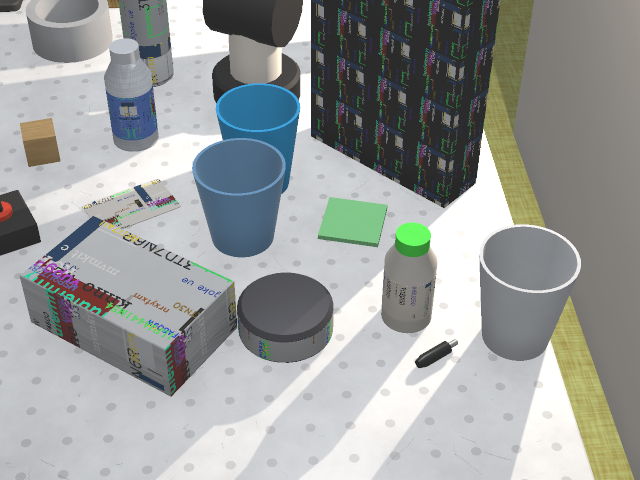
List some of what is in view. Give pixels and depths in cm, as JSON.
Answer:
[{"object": "card", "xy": [133, 204], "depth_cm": 108.4}, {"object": "cup", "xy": [527, 267], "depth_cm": 94.1}]

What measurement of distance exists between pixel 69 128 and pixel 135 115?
10.4 cm

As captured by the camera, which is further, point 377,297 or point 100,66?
point 100,66

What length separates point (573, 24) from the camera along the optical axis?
1.986m

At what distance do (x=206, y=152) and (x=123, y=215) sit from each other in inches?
4.86

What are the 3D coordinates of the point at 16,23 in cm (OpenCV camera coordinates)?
(-38.5, -27.4, 134.9)

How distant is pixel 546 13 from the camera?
2162 mm

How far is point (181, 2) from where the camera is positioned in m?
1.391

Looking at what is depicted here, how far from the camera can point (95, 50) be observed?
1.287 meters

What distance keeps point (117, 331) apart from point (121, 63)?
1.083ft

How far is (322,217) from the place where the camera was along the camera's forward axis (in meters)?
1.073

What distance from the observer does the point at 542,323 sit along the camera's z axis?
2.928 feet

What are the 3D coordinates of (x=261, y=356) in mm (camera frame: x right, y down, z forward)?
(-51, 101, 924)

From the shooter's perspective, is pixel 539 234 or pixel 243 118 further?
pixel 243 118

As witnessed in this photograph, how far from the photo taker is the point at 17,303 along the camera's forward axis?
979 millimetres

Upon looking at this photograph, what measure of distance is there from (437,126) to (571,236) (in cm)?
109.8

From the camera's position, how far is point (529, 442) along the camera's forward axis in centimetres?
86.6

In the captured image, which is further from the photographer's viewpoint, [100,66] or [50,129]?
[100,66]
